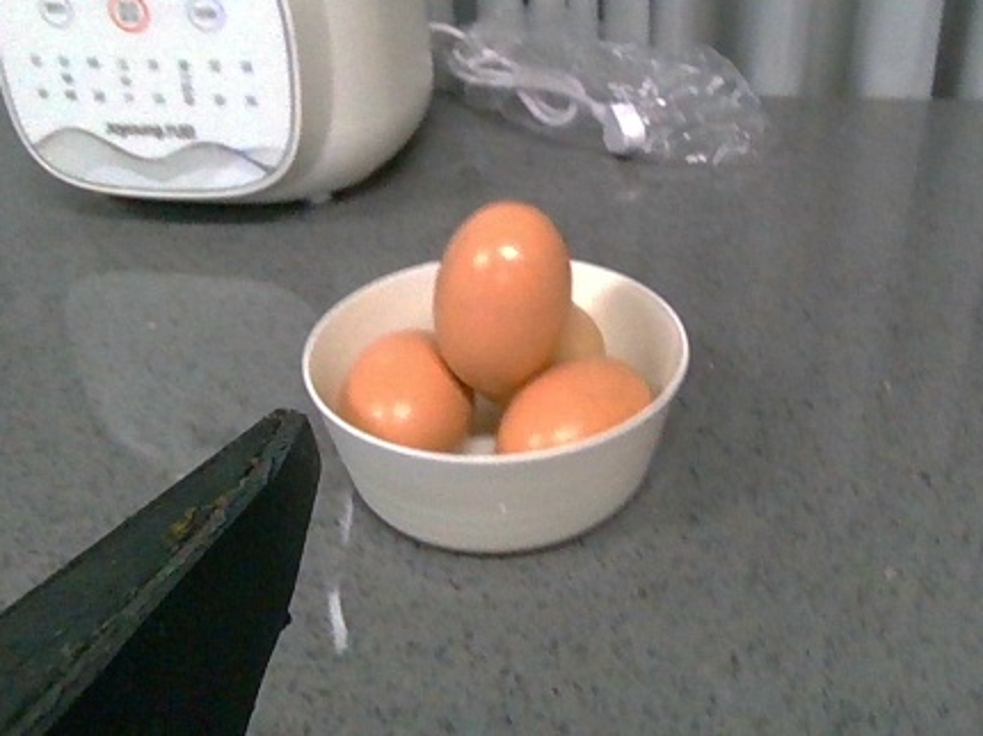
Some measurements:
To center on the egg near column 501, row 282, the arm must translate left.
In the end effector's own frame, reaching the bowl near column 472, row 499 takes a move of four centimetres left, twelve centimetres down and ten centimetres forward.
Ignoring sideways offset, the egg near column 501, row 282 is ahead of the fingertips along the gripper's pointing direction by fifteen centimetres.
